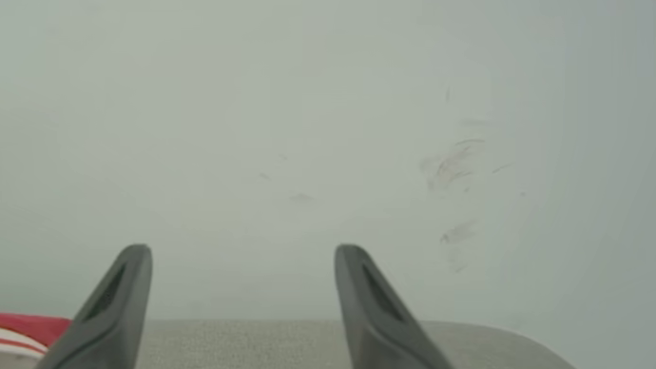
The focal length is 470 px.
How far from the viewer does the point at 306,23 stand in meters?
0.546

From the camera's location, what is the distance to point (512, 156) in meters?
0.638

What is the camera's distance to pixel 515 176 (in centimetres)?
64.6

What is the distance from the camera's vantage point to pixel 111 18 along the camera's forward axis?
49.9 centimetres

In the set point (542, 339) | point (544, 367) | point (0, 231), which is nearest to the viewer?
point (544, 367)

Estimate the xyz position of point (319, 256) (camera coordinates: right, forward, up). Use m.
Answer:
(-0.012, 0.618, -0.094)

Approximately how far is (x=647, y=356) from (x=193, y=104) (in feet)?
2.545

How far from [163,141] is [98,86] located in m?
0.096

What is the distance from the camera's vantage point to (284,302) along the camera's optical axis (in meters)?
0.627

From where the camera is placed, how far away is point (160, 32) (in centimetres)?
51.4

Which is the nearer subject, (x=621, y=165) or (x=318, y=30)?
(x=318, y=30)

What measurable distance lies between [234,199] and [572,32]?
442mm

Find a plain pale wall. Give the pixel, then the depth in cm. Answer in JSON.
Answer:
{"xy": [204, 38], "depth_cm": 52.6}

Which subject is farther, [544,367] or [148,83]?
[148,83]

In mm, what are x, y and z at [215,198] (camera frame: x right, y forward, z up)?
(-141, 572, -16)

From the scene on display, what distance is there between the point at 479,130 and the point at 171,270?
16.76 inches

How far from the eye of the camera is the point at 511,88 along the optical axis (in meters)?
0.615

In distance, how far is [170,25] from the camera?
51.4 cm
